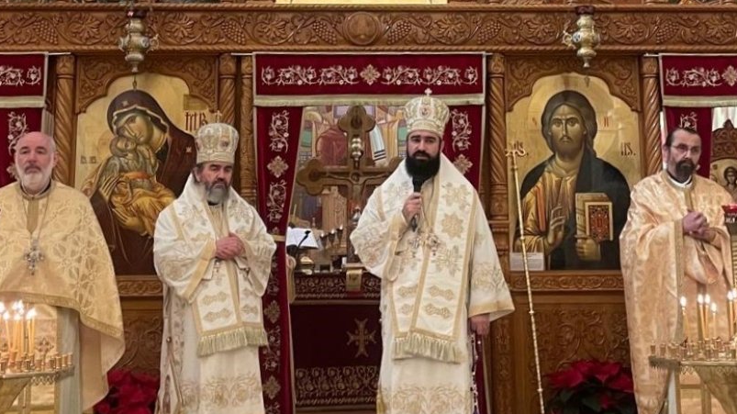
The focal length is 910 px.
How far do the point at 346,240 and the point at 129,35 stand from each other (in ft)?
16.0

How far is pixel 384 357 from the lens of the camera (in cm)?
547

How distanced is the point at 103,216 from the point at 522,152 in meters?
3.40

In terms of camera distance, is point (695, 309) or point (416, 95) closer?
point (695, 309)

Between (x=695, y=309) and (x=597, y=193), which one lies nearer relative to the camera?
(x=695, y=309)

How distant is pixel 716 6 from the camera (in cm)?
747

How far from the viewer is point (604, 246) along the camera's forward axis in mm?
7361

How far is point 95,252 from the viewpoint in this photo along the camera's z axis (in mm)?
6064

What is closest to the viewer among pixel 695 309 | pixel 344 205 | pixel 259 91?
pixel 695 309

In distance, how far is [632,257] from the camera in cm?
641

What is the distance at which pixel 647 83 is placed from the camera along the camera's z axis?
7.44 m

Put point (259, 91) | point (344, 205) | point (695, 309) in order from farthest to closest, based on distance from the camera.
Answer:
point (344, 205) → point (259, 91) → point (695, 309)

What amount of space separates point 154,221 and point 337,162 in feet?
14.2

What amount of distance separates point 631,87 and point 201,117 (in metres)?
3.56

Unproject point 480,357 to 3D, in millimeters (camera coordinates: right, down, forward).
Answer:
(863, 1158, 7042)

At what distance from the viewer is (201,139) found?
608 centimetres

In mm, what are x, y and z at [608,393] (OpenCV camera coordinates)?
(1768, 1374, 6725)

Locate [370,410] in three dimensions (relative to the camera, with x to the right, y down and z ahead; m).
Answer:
(0.02, 2.17, 9.80)

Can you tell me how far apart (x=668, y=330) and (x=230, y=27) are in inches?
161

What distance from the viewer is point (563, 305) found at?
23.8ft

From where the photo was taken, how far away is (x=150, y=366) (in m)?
7.16

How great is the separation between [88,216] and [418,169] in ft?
7.35
